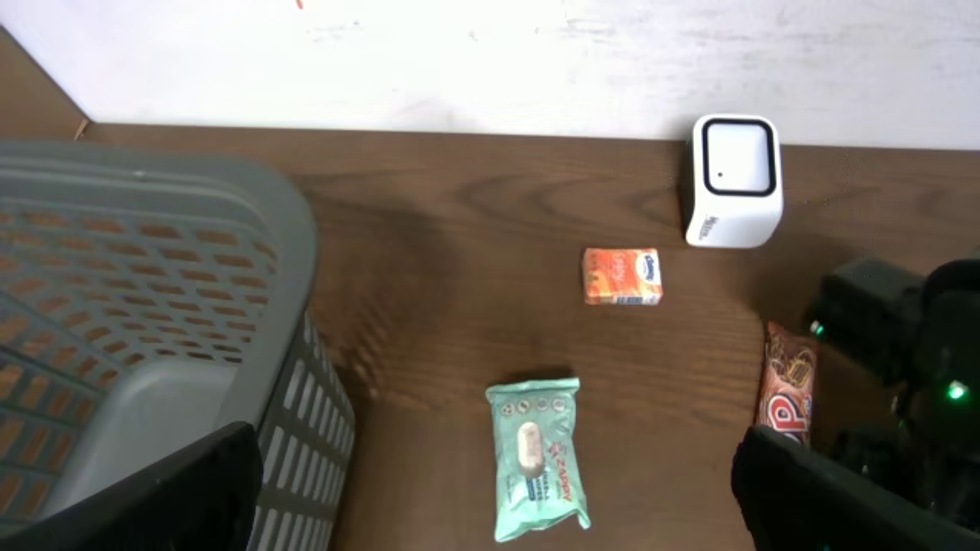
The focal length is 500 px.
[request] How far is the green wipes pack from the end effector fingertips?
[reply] 33.3 cm
